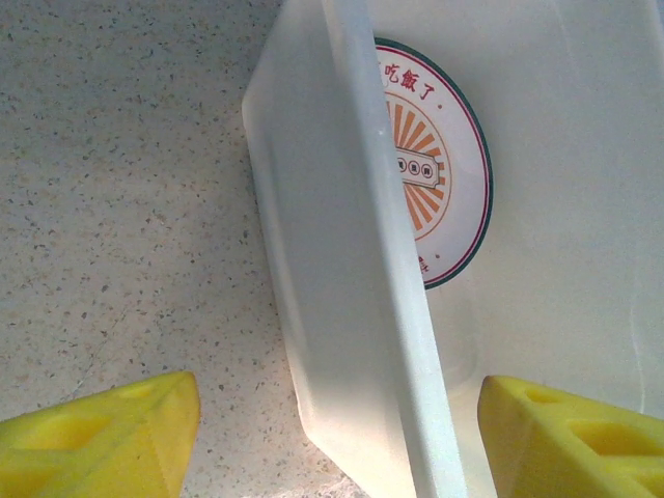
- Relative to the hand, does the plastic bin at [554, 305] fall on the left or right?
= right
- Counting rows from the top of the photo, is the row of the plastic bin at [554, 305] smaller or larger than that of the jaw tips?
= smaller
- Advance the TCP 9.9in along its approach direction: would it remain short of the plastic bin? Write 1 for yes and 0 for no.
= 0
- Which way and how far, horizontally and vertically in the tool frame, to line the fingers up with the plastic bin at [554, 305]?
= right 6.5in, down 4.2in
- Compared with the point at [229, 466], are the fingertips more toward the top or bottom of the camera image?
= top
